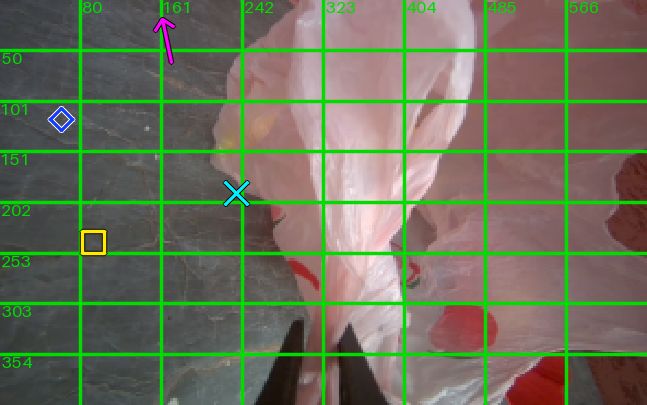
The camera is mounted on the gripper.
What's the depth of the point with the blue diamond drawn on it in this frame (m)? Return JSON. {"answer_m": 0.184}
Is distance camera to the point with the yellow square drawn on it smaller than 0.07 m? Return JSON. {"answer": false}
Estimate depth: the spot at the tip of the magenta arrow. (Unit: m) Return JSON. {"answer_m": 0.271}
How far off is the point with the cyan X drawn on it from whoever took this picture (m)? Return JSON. {"answer_m": 0.235}
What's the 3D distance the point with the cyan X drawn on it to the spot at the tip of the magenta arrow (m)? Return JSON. {"answer_m": 0.223}
